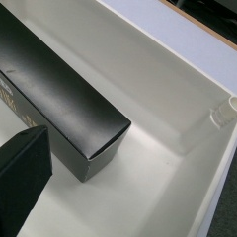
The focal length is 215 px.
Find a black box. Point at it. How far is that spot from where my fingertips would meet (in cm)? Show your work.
Where the fingertips would meet: pixel (142, 130), depth ≈ 11.2 cm
Black box: pixel (36, 93), depth ≈ 16.3 cm
Ahead = object depth - fingertip depth = 16.3 - 11.2 = 5.1 cm
Right of the fingertips ≈ -7.7 cm
Down from the fingertips ≈ -2.6 cm
Total distance = √(ahead² + right² + down²) = √(5.1² + (-7.7)² + (-2.6)²) = 9.6 cm
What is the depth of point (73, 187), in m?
0.191
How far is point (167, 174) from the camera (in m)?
0.223
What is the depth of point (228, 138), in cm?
16.4
